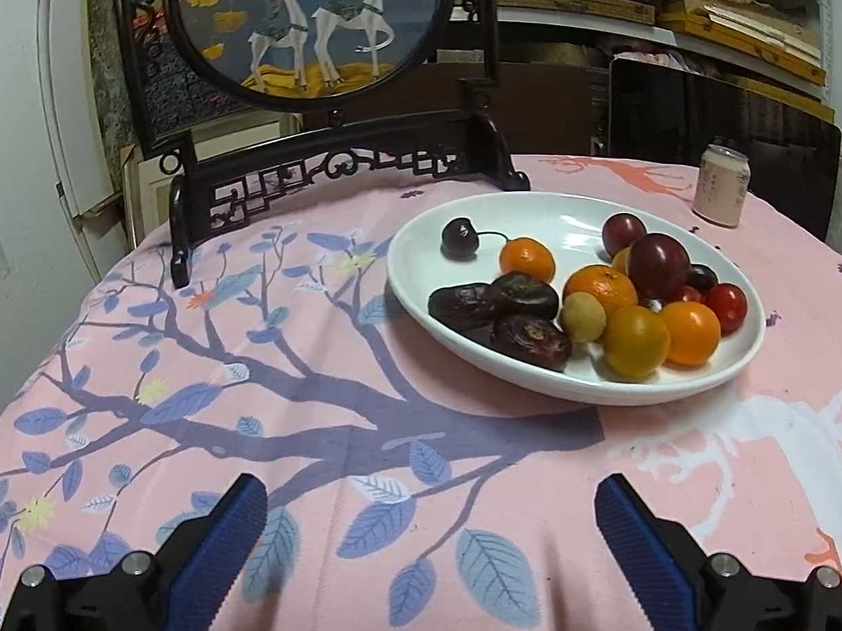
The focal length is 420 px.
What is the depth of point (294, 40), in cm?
31.4
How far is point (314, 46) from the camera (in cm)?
32.8
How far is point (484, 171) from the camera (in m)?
0.485
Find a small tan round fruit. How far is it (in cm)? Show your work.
Pixel: (583, 317)
Endpoints: (583, 291), (583, 343)
Span in pixels = 343 - 291 = 52 px
Physical span ≈ 2.6 cm
Depth = focal length × physical span / span in pixels = 420 × 2.6 / 52 = 21.0 cm
